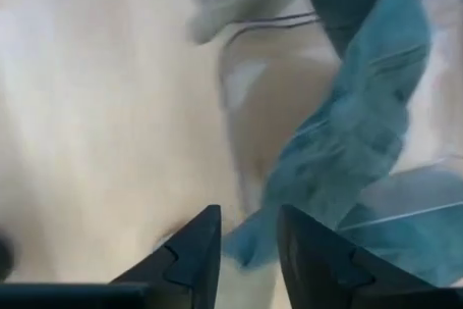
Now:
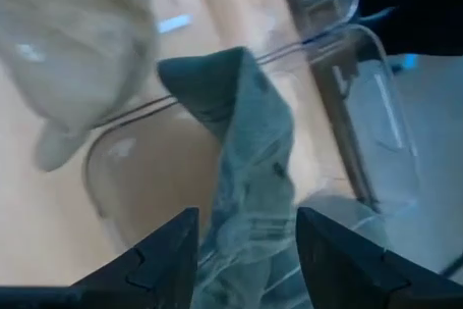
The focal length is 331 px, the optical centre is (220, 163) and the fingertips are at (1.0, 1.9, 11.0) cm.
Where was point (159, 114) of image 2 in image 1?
[297, 30]
